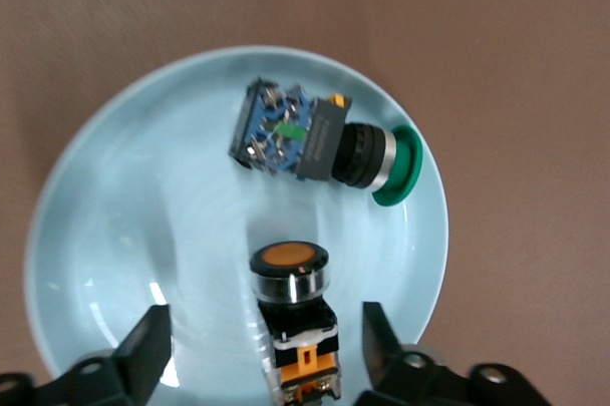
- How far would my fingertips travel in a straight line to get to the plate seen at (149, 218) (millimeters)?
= 65
